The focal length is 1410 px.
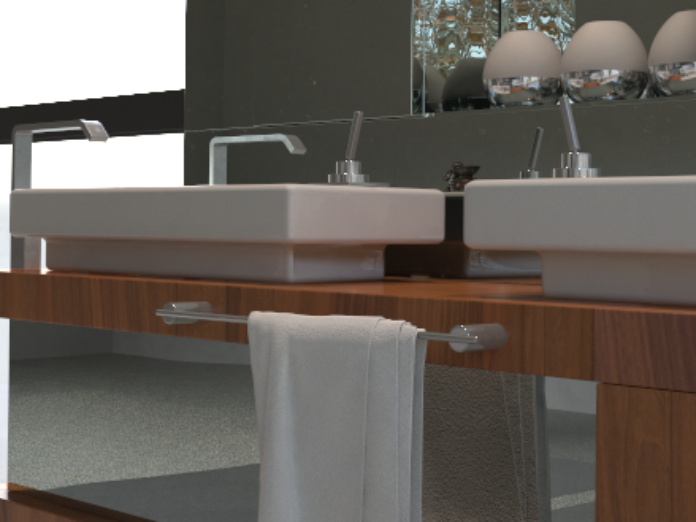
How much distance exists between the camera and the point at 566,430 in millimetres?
1695

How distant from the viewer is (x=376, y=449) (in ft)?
5.61

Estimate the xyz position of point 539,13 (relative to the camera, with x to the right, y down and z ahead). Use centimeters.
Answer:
(33, -43, 249)

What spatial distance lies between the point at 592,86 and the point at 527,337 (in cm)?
66

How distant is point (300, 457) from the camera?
5.92ft

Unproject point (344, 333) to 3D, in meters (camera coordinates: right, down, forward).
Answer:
(0.00, 0.09, 1.75)

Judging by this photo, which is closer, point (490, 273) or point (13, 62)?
point (490, 273)

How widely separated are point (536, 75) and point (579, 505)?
84 cm

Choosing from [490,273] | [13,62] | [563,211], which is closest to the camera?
[563,211]

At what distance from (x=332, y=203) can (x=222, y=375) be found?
0.31 m

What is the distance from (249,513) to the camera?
2079 mm

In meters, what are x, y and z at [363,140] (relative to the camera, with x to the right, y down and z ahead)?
(0.03, -0.21, 2.48)

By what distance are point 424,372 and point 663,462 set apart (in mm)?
384

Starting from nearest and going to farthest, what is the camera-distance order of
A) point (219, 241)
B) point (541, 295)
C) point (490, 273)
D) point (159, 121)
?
point (541, 295), point (219, 241), point (490, 273), point (159, 121)

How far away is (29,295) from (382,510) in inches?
36.9

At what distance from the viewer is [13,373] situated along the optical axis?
2514mm

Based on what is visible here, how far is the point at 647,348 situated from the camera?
1.56 metres

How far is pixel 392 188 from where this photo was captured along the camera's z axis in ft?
7.21

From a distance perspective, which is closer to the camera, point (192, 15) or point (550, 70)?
point (550, 70)

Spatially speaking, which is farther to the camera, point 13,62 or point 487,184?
point 13,62

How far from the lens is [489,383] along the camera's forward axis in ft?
5.81

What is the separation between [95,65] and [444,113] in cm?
344

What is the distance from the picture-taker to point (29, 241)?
2.74 m
